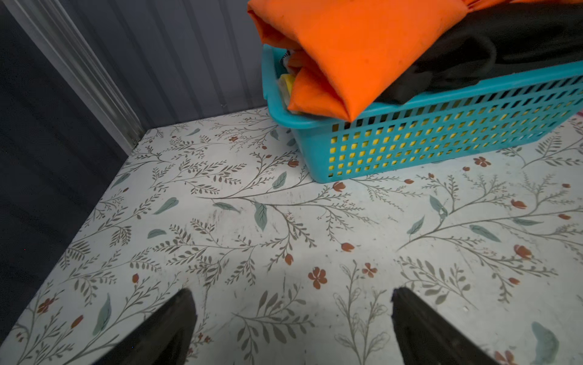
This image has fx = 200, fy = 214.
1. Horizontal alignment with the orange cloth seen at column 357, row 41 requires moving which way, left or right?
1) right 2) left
1
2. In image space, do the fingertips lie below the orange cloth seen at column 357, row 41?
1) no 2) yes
2
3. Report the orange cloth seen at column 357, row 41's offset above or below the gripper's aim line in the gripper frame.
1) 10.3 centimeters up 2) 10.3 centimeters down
1
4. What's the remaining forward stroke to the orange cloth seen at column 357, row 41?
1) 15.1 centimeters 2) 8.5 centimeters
2
